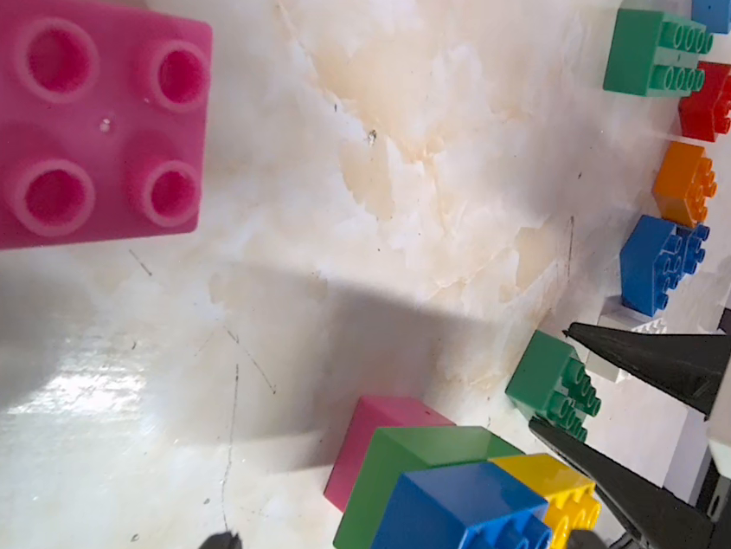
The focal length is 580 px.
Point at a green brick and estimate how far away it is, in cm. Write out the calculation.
Location: (554, 393)
Endpoints: (543, 418), (575, 353)
Size in pixels = sqrt((575 - 543)^2 + (418 - 353)^2) = 72 px
Physical size ≈ 2.9 cm
Distance = focal length * physical size / size in pixels = 580 * 2.9 / 72 = 23.4 cm
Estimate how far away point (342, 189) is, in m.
0.143
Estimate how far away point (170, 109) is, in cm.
8.1
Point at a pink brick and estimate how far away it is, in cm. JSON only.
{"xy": [69, 82], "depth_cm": 7.1}
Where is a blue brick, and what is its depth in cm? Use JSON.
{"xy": [461, 533], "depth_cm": 11.8}
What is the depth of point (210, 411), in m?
0.131
